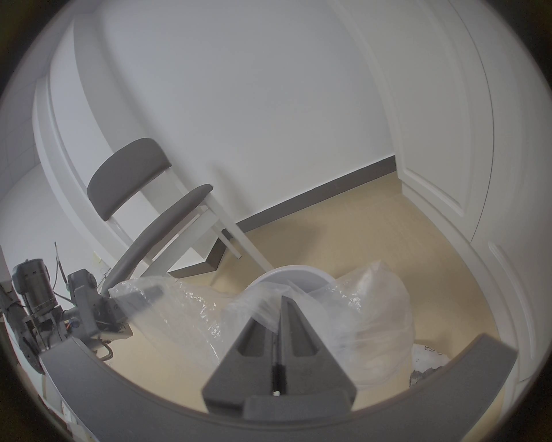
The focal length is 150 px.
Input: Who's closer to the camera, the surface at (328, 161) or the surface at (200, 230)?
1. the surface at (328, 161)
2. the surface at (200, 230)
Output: 2
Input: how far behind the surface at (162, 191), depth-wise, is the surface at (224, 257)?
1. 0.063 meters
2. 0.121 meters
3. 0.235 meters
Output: 3
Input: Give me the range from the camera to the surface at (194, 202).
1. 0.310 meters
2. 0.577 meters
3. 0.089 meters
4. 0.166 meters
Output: 1
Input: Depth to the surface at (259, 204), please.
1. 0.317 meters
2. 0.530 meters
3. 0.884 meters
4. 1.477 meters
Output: 3
